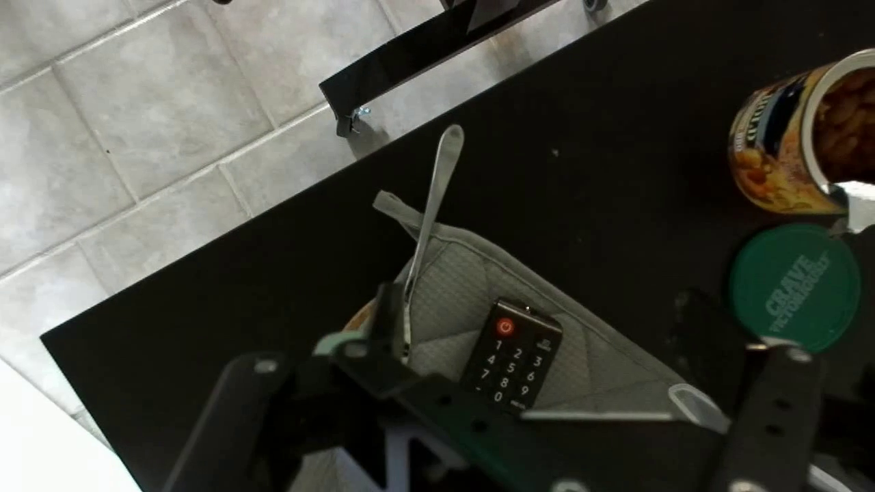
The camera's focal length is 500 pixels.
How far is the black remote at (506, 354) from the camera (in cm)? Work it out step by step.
Real size: about 4.1 cm
Edge pixels: (477, 341), (546, 372)
Size in pixels = sqrt((546 - 477)^2 + (372 - 341)^2) = 76 px
Distance = focal length * real size / size in pixels = 500 * 4.1 / 76 = 27.0 cm
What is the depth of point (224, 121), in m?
0.985
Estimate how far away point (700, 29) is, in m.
0.308
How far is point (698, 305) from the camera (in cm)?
14.5
